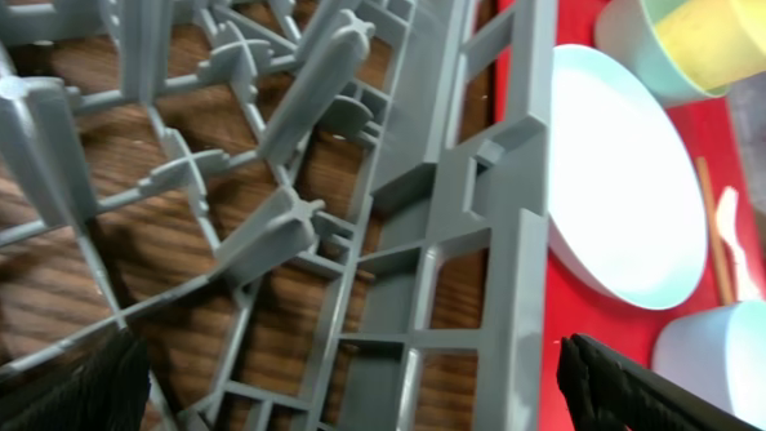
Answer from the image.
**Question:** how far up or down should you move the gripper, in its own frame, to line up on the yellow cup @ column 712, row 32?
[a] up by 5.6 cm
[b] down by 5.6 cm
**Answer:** a

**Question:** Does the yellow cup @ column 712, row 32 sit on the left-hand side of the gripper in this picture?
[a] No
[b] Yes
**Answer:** a

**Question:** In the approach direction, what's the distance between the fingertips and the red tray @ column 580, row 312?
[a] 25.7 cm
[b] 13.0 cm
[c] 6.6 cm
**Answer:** b

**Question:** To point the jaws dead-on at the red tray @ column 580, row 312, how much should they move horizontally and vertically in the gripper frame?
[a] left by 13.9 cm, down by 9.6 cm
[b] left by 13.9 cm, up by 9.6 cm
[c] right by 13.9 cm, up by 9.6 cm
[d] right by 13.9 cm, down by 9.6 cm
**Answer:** d

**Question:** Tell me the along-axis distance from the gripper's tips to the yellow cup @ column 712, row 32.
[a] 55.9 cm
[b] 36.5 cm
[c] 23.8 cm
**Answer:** c

